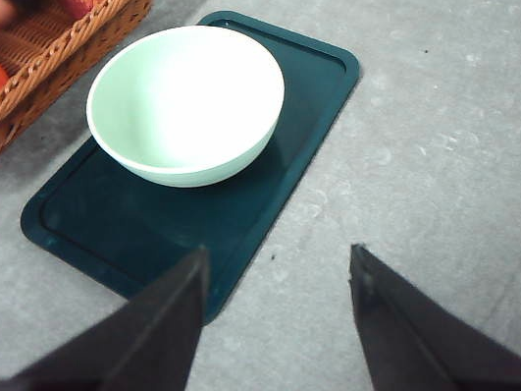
<question>Before I do anything, I need to know how wide the bowl at x=184, y=105 is.
a. 9.3 inches
b. 5.2 inches</question>
<answer>b. 5.2 inches</answer>
<question>What distance separates the bowl at x=184, y=105 from the camera?
a. 60.6 inches
b. 14.1 inches
c. 125.6 inches
d. 29.2 inches</question>
<answer>b. 14.1 inches</answer>
